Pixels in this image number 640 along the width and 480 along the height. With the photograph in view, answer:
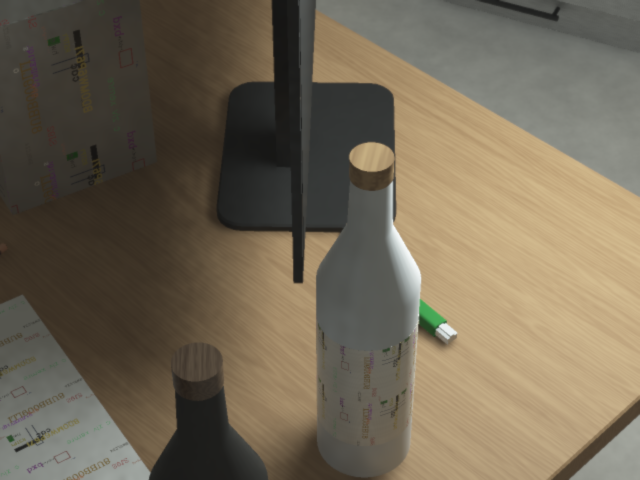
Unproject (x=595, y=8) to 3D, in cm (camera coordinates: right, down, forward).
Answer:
(47.0, -39.5, 245.1)

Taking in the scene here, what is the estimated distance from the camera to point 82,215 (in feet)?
4.47

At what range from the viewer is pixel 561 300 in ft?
4.20

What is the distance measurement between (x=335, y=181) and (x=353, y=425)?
1.136 feet

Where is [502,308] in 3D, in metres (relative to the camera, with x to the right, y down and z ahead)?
(0.162, 0.061, 1.272)

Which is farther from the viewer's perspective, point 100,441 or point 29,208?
point 29,208

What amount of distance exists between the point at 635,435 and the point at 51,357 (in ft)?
3.19

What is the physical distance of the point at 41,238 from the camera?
1.34 m

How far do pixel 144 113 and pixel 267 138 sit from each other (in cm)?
13.1

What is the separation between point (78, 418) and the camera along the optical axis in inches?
46.58

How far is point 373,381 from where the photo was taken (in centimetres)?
105.9

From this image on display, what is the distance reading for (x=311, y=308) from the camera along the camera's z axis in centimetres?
127.3

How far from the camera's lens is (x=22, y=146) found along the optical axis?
131.6 centimetres

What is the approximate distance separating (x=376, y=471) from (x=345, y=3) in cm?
165.1

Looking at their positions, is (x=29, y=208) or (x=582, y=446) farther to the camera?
(x=29, y=208)

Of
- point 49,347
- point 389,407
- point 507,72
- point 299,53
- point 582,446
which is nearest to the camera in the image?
point 299,53

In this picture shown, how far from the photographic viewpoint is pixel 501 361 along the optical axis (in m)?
1.23
